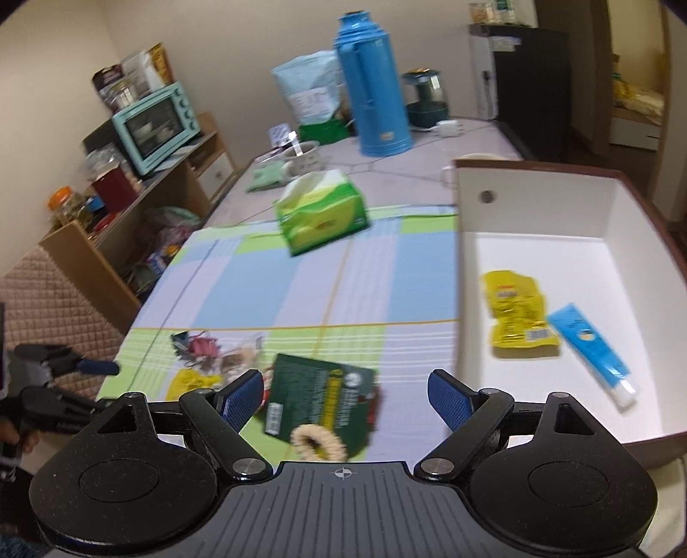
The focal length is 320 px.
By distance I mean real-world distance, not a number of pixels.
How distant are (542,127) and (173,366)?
3.943 feet

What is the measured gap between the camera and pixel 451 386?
111mm

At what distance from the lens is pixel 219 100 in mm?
1197

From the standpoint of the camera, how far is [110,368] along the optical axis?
0.951 feet

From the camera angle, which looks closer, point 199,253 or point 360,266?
point 360,266

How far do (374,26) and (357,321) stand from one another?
0.612 metres

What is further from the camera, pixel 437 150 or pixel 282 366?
pixel 437 150

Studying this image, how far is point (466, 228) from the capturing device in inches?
16.82

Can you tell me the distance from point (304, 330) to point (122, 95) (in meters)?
1.440

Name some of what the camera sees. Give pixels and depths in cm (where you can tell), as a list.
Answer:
- green card [320, 396]: 28.9 cm
- wooden shelf [128, 214]
- box [536, 214]: 37.2 cm
- cream ring [318, 441]
- mint oven [156, 119]: 104.9 cm

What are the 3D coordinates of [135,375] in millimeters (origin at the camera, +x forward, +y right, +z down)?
(406, -315, 119)

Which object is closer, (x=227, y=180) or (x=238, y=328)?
(x=238, y=328)

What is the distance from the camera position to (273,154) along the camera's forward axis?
807 millimetres

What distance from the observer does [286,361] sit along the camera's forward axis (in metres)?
0.315

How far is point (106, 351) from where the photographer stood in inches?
34.55

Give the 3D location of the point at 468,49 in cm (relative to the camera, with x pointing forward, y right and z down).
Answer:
(89.4, 48.8, -96.1)

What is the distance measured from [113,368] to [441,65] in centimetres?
137.3

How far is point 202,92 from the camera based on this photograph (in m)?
1.164
